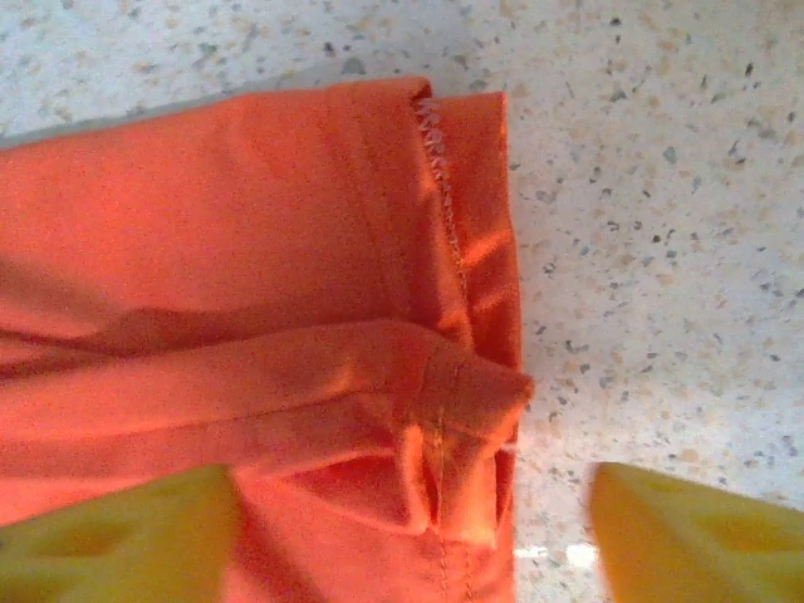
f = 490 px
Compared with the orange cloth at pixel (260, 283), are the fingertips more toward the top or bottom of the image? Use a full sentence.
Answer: The fingertips are nearer the bottom of the image than the orange cloth at pixel (260, 283).
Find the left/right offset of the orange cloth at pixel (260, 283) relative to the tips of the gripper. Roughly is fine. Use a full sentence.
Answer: Laterally, the orange cloth at pixel (260, 283) lies away from the gripper tips by 4 centimetres left.
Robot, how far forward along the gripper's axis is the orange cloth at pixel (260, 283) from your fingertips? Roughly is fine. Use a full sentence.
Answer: In the pointing direction, the distance still to close between the jaws and the orange cloth at pixel (260, 283) is 4 centimetres.
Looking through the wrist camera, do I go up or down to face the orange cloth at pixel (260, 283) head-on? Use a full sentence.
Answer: For the jaws to point directly at the orange cloth at pixel (260, 283), the camera frame direction is up.
